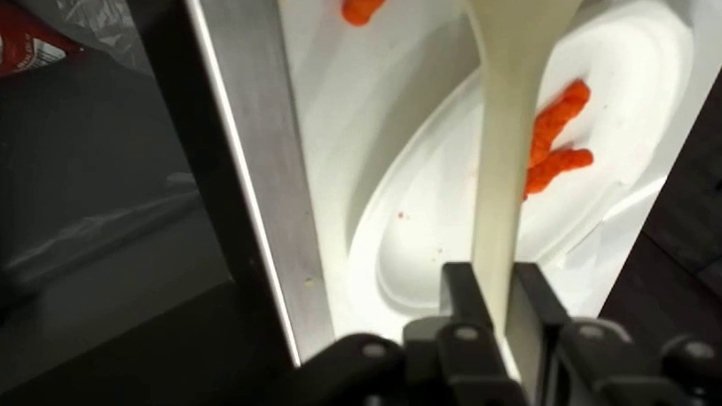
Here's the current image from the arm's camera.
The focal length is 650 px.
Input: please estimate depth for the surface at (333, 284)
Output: The surface at (333, 284) sits about 227 millimeters away.
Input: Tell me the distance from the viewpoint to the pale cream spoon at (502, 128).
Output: Somewhere near 154 millimeters.
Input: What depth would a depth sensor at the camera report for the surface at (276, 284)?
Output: 210 millimeters or so.
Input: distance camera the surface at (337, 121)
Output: The camera is 174 millimeters from the surface at (337, 121).
